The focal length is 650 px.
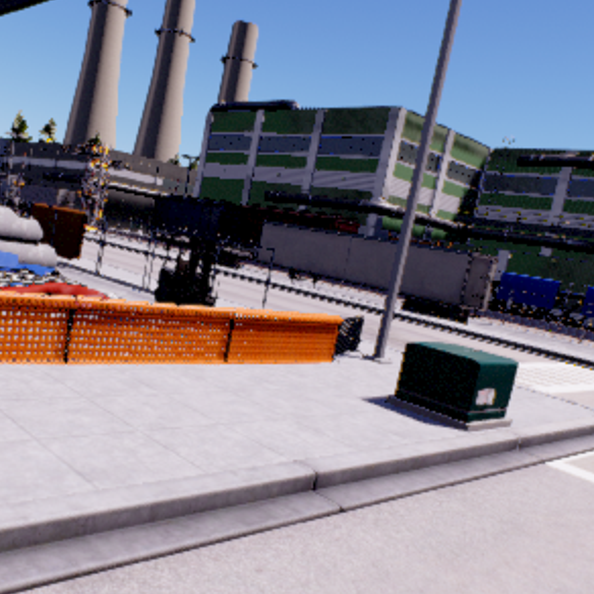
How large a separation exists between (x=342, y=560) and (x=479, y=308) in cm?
3007

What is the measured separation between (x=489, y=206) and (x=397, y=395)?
6000 cm

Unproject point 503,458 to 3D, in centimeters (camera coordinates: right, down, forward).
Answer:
(297, 242, 1006)

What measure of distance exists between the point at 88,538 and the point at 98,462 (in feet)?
3.68

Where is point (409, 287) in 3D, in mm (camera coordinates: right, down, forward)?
(5761, -377, 36113)

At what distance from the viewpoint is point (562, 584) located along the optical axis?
20.6 feet

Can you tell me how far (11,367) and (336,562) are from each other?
17.6ft

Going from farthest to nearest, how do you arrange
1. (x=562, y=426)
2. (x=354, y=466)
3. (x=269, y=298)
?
1. (x=269, y=298)
2. (x=562, y=426)
3. (x=354, y=466)

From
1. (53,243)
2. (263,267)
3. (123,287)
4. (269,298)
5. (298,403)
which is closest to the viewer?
(298,403)

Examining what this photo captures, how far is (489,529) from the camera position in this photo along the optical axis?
725cm

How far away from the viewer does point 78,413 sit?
7205 millimetres

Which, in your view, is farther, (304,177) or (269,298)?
(304,177)

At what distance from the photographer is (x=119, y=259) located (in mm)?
36594

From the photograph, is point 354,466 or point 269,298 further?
point 269,298

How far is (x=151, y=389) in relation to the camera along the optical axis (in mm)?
8946

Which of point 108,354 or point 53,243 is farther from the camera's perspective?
point 53,243

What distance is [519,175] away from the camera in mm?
66334

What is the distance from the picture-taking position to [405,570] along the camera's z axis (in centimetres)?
581

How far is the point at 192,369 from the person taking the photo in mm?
10792

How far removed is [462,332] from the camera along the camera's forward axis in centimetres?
2979

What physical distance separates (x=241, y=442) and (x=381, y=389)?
538 cm

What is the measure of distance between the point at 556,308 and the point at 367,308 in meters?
27.8

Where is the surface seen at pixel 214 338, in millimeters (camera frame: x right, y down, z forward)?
(-1534, 775, 11565)
